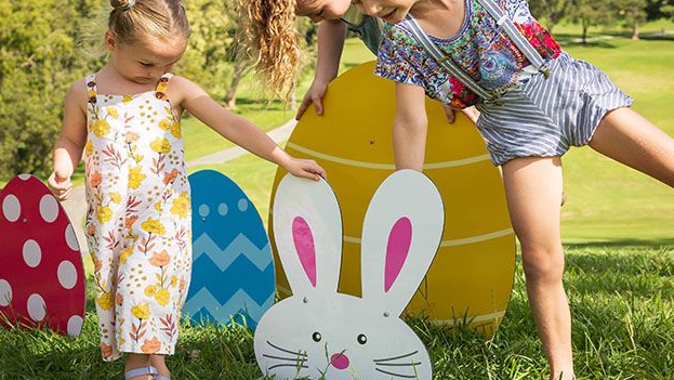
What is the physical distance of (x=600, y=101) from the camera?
2.80 meters

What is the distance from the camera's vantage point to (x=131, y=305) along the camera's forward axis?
3086 mm

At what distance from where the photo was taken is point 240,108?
140 ft

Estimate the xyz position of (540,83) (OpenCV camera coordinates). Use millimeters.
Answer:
(623, -326, 2823)

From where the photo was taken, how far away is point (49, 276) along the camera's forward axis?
156 inches

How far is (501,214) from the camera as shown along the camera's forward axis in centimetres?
369

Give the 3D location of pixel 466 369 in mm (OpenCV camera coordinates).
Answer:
(427, 591, 3066)

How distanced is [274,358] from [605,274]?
2394 millimetres

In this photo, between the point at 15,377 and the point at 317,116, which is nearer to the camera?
the point at 15,377

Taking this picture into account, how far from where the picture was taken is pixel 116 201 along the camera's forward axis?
10.2 ft

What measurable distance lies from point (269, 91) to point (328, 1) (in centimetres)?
44

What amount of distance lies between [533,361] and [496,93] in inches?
37.0

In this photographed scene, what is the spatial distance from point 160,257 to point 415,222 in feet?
2.93

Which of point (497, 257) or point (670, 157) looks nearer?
point (670, 157)

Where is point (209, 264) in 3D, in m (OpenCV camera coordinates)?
(-0.56, 0.32, 3.96)

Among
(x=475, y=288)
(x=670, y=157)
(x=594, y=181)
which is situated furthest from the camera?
(x=594, y=181)

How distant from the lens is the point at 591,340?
337 cm

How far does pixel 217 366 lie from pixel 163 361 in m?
0.21

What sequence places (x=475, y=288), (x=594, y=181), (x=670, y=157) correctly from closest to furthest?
1. (x=670, y=157)
2. (x=475, y=288)
3. (x=594, y=181)

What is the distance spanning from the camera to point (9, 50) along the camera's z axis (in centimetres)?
3497

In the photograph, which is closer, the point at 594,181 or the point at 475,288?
the point at 475,288

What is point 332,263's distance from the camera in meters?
3.13

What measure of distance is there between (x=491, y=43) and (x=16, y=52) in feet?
115
